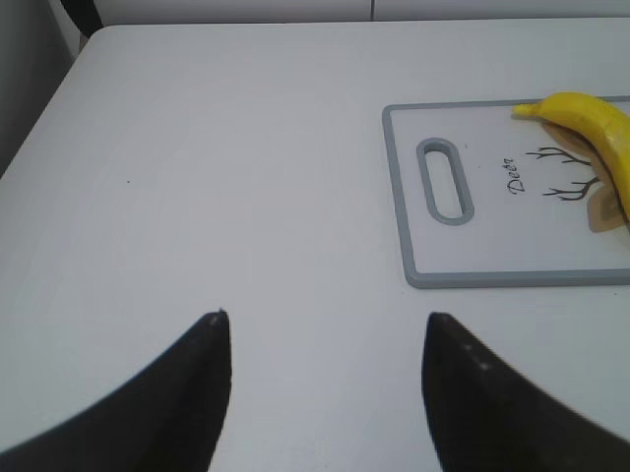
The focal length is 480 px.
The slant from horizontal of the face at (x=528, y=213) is 1°.
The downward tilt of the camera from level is 52°.
